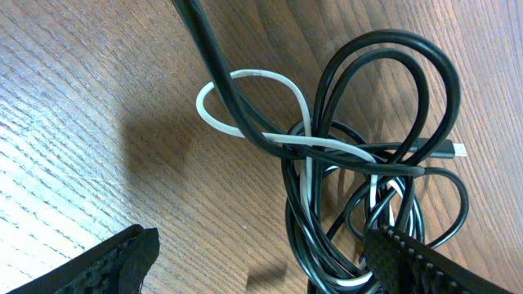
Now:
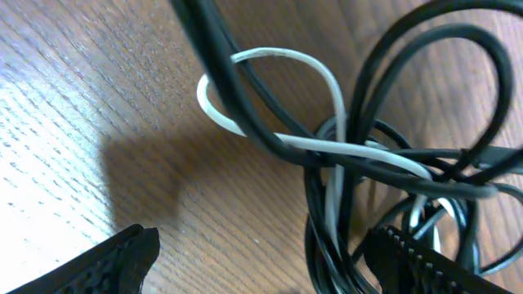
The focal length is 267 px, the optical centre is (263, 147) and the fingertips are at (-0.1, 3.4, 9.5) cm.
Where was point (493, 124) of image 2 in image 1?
[417, 123]
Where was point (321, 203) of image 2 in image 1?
[297, 189]
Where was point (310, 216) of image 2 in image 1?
[288, 199]
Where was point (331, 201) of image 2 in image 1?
[304, 186]
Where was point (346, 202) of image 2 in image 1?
[317, 186]
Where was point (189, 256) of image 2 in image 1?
[189, 241]
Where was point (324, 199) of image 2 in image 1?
[298, 186]
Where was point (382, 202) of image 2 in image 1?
[349, 190]
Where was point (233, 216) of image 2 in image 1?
[223, 206]
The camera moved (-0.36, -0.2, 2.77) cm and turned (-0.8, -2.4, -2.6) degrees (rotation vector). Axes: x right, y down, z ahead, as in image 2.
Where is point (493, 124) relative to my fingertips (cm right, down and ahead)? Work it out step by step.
In image 1: (417, 123)
Lens distortion: small
Corrected for the turn = (417, 123) rotated by (0.8, 2.4, 2.6) degrees = (434, 126)
Shift in x = 434 − 493 = -59 px
Pixels from centre = 434 − 263 = 171 px
Depth = (focal length × move right − pixels from centre × move ahead) ÷ shift = (267 × (-0.36) − 171 × 2.77) ÷ (-59) = (-96.12 − 473.67) ÷ (-59) = -569.79 ÷ (-59) = 9.7 cm
Right of the camera = (x − centre x) × depth ÷ focal length = (493 − 263) × 9.7 ÷ 267 = 8.4 cm
Down from the camera = (y − centre y) × depth ÷ focal length = (124 − 147) × 9.7 ÷ 267 = -0.8 cm
Offset = (right, down, depth) − fingertips = (8.4, -0.8, 9.7) − (-0.1, 3.4, 9.5) = (8.5, -4.2, 0.2) cm
Between the fingers? no
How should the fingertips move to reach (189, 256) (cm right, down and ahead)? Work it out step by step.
In image 1: (189, 241)
Lens distortion: small
Corrected for the turn = (189, 241) rotated by (0.8, 2.4, 2.6) degrees = (197, 233)
Shift in y = 233 − 256 = -23 px
Pixels from centre = 233 − 147 = 86 px
Depth = (focal length × move down − pixels from centre × move ahead) ÷ shift = (267 × (-0.2) − 86 × 2.77) ÷ (-23) = (-53.4 − 238.22) ÷ (-23) = -291.62 ÷ (-23) = 12.7 cm
Right of the camera = (x − centre x) × depth ÷ focal length = (189 − 263) × 12.7 ÷ 267 = -3.5 cm
Down from the camera = (y − centre y) × depth ÷ focal length = (256 − 147) × 12.7 ÷ 267 = 5.2 cm
Offset = (right, down, depth) − fingertips = (-3.5, 5.2, 12.7) − (-0.1, 3.4, 9.5) = (-3.4, 1.8, 3.2) cm
Between the fingers? no
